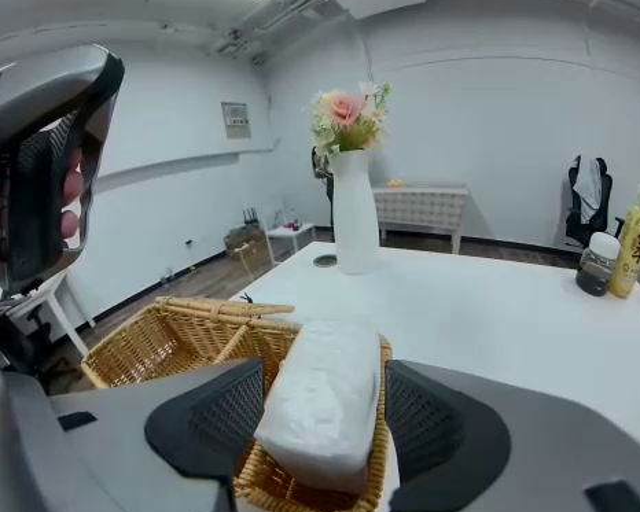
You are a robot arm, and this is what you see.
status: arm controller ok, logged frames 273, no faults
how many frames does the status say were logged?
The status says 273 frames were logged.
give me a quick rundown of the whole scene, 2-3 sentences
A gripper is over a woven basket holding a white plastic-wrapped package, beside a white table with a vase of flowers, a dark jar and a yellow bottle on it. Another gripper-like device with fingers showing is at the upper left. The room behind has white walls, a table with a checked cloth and a black chair with something draped over it.
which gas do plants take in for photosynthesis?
Plants take in carbon dioxide for photosynthesis.
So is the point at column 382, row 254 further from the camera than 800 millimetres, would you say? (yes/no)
no
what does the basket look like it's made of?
It looks like woven wicker or rattan.
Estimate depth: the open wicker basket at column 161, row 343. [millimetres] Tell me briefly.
242 millimetres from the camera.
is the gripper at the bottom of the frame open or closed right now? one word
Open
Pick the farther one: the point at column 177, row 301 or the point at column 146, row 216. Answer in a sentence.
The point at column 146, row 216 is farther.
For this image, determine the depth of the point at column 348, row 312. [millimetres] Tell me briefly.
Somewhere near 317 millimetres.
